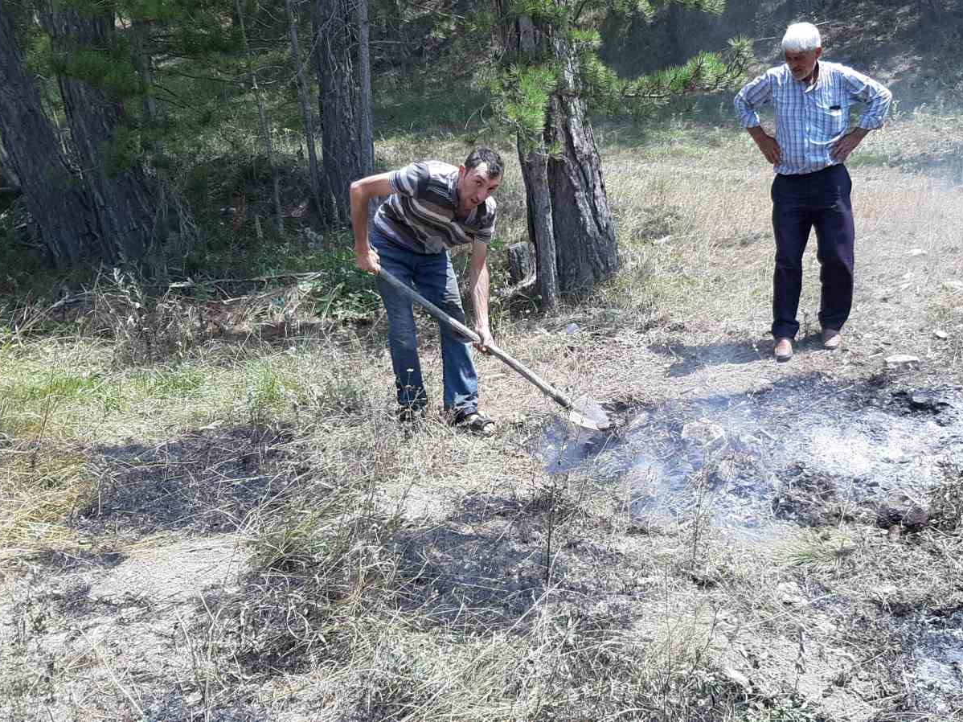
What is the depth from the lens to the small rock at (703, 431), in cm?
403.9
